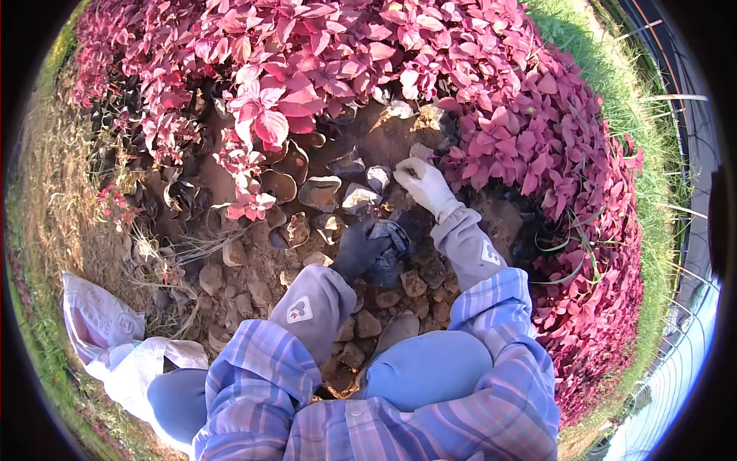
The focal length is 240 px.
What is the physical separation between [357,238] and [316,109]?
0.212 metres

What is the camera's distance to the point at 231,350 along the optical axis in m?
0.213

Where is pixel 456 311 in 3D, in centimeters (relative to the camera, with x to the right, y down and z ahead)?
(15.0, 14.4, 35.3)

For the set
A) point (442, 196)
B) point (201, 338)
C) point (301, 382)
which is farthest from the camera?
point (201, 338)

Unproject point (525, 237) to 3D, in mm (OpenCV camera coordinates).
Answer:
(495, 39, 613)

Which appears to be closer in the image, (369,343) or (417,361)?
(417,361)

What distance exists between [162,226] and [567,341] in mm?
1135

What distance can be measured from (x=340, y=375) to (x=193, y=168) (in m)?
0.628

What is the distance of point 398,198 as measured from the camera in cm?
51.5

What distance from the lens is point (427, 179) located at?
1.272ft

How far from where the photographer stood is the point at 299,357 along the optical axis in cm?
26.3

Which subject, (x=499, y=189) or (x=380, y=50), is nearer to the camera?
(x=380, y=50)

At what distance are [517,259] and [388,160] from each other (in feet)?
1.636

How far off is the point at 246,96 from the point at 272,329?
12.36 inches

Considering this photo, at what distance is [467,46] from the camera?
12.41 inches

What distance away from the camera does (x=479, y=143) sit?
0.348 m

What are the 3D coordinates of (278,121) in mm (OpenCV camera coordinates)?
(-118, -140, 281)

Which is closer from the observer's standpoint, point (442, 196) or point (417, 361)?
point (417, 361)

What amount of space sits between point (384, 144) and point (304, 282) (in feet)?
1.210

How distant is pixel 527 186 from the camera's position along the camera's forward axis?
375 millimetres

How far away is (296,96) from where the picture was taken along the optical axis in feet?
0.924

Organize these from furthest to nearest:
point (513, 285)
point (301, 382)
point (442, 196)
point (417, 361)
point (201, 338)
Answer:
1. point (201, 338)
2. point (442, 196)
3. point (513, 285)
4. point (301, 382)
5. point (417, 361)

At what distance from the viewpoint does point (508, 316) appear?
29.4 cm
